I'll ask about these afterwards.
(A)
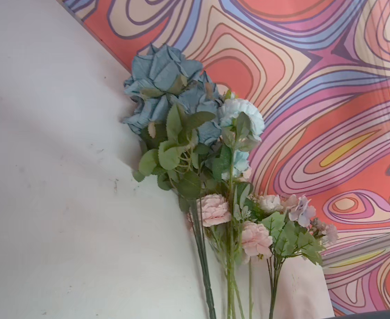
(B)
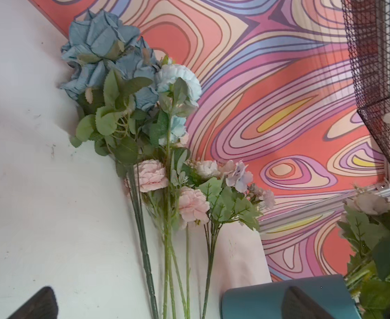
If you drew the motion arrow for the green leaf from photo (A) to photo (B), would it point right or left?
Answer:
left
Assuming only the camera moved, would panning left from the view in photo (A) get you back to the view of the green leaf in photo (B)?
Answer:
no
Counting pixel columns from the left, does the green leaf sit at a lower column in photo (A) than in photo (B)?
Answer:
no
